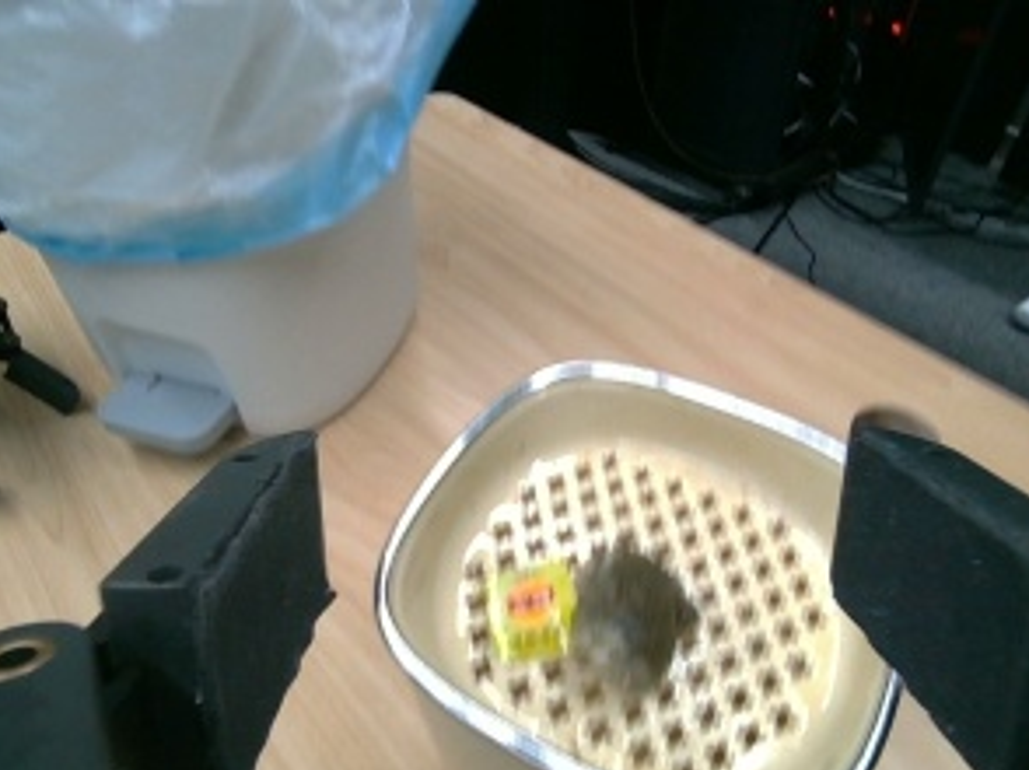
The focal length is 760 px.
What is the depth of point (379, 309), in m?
0.43
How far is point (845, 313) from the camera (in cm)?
51.2
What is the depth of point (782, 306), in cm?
51.8
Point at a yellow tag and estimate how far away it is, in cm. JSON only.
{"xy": [533, 603], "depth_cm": 23.5}
